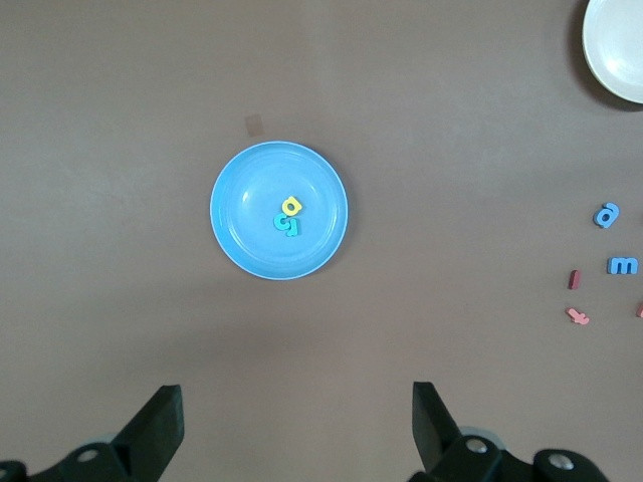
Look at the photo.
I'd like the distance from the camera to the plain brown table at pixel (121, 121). roughly 573 millimetres
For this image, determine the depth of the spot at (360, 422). roughly 617 millimetres
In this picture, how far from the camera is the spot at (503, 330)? roughly 585 millimetres
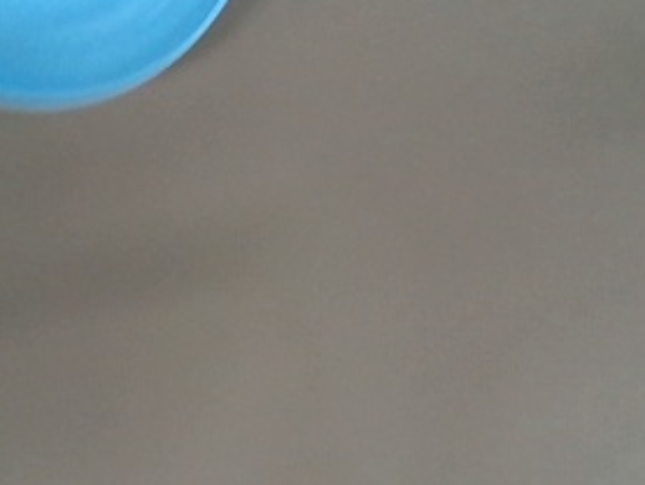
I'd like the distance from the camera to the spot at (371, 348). roughly 505 millimetres
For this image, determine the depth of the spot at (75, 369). roughly 490 millimetres
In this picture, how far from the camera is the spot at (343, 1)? roughly 421 millimetres
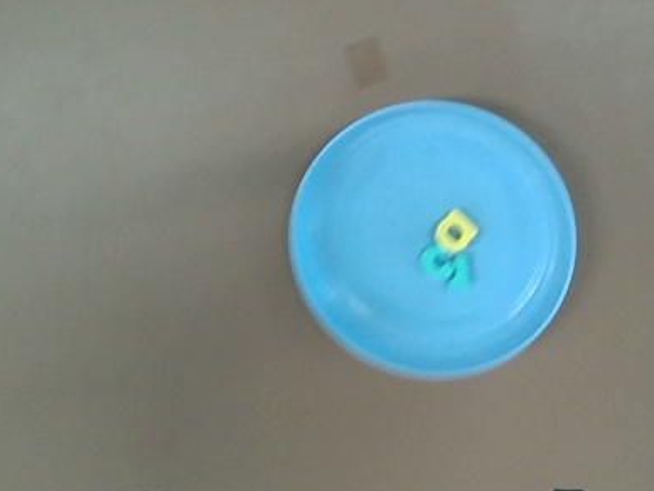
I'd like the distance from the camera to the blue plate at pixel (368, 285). roughly 482 millimetres
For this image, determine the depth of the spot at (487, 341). roughly 467 millimetres
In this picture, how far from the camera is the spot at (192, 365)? roughly 548 millimetres
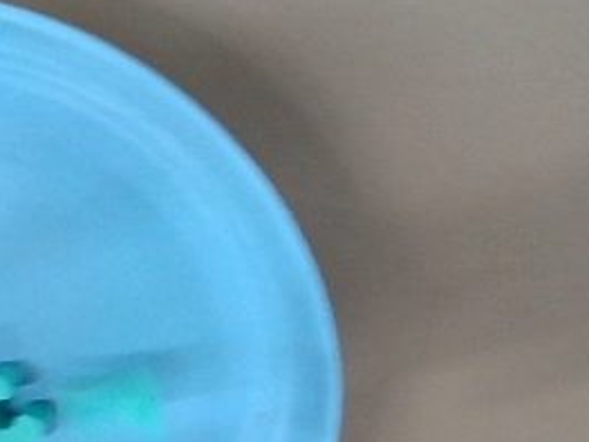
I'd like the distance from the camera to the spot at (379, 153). roughly 219 millimetres
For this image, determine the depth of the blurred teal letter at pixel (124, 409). roughly 231 millimetres
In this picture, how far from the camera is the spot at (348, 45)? roughly 211 millimetres
